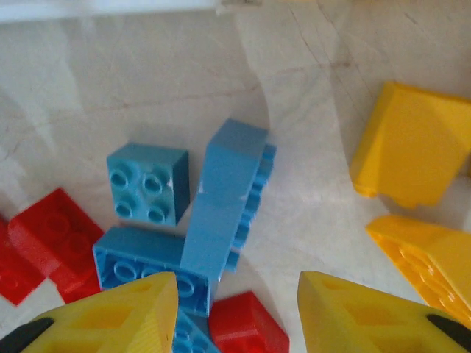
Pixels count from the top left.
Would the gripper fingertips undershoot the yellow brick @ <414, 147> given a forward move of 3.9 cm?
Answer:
no
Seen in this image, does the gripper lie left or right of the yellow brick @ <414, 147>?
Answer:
left
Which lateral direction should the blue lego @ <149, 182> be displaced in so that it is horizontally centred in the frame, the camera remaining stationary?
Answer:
right
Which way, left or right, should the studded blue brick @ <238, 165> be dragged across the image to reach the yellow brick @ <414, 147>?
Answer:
right
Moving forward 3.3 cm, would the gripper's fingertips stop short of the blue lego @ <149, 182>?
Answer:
yes
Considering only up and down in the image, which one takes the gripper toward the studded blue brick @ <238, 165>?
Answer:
up
